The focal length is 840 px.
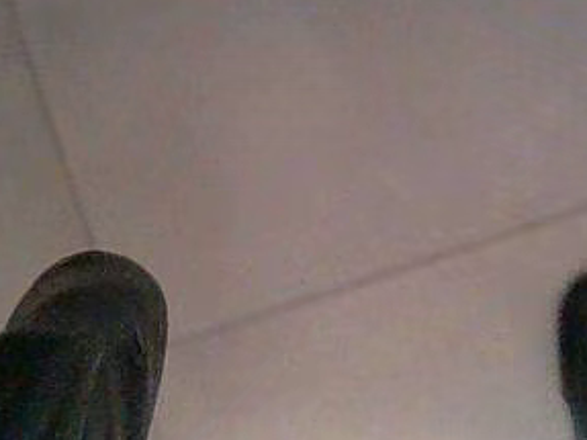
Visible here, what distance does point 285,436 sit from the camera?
646 mm

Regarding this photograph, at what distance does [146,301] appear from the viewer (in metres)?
0.097

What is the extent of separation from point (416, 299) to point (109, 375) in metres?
0.560

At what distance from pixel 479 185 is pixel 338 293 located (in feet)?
0.439

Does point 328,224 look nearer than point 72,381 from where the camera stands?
No

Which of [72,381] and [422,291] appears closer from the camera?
[72,381]

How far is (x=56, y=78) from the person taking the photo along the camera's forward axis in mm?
670

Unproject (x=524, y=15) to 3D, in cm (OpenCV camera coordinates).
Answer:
(16.9, -14.9, 60.2)

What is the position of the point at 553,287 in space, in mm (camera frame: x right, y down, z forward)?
(194, 50, 608)

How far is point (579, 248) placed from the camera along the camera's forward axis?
0.603 meters

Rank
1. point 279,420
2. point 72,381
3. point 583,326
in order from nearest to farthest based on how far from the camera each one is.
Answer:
1. point 72,381
2. point 583,326
3. point 279,420

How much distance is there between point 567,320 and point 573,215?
0.254 feet

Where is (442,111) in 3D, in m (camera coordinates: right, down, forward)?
(0.111, -0.080, 0.615)

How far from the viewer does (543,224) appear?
607 millimetres

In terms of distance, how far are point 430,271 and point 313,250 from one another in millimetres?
90

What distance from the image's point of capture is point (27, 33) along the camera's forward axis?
0.672m

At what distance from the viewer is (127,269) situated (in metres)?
0.100

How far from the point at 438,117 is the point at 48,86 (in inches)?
12.00

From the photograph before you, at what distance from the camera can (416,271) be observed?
2.047 ft

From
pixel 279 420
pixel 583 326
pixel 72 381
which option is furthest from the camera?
pixel 279 420

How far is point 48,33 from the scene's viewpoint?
66.9 centimetres

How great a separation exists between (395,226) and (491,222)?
0.235 ft

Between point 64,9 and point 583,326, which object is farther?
point 64,9
